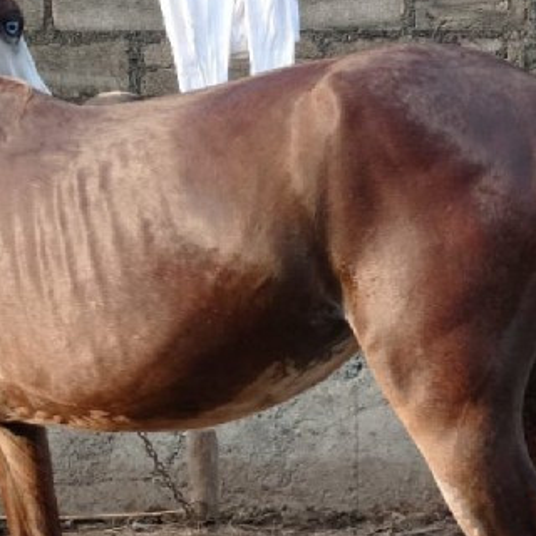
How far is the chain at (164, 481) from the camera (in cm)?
774.6
